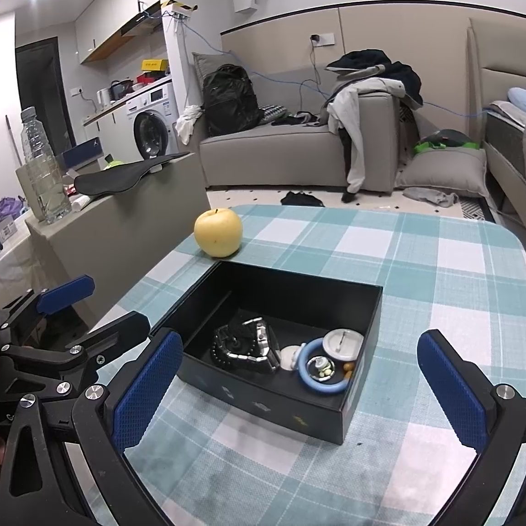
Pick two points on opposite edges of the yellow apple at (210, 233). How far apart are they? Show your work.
Physical size ≈ 7.3 cm
Edge pixels: (194, 233), (242, 233)
Size in the image = 242 − 194 = 48 px
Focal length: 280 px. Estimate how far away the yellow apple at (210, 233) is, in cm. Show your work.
Distance from the camera = focal length × physical size ÷ size in the image = 280 × 7.3 ÷ 48 = 42.6 cm
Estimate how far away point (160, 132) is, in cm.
188.9
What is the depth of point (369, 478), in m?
0.155
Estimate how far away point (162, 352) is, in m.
0.089
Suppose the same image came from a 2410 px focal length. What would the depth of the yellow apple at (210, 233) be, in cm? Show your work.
Distance from the camera = focal length × physical size ÷ size in the image = 2410 × 7.3 ÷ 48 = 366.5 cm
